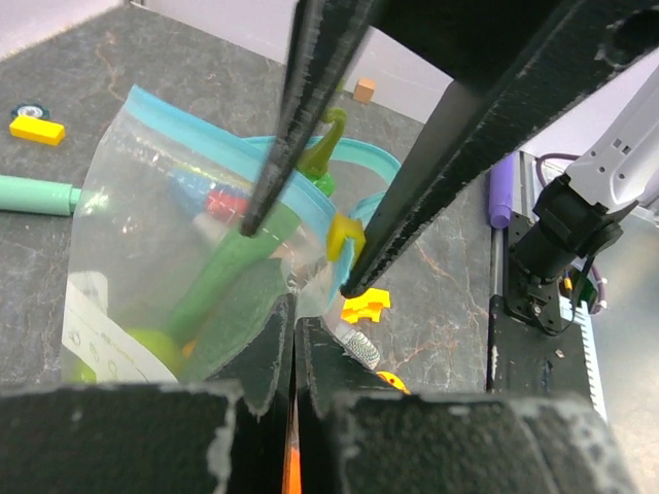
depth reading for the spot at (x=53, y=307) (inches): 15
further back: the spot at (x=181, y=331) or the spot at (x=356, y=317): spot at (x=356, y=317)
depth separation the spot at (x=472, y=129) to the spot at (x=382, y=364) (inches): 13
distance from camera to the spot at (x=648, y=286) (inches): 26
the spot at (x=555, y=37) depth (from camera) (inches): 3
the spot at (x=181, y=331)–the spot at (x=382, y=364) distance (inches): 11
